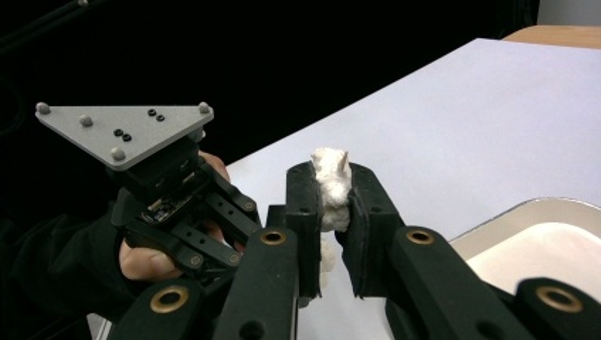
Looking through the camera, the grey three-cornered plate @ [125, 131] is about 151 millimetres away.
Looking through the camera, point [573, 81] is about 332 millimetres away.
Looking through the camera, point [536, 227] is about 218 millimetres away.
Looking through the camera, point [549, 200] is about 211 millimetres away.
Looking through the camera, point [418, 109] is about 417 millimetres away.
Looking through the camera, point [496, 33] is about 913 millimetres away.
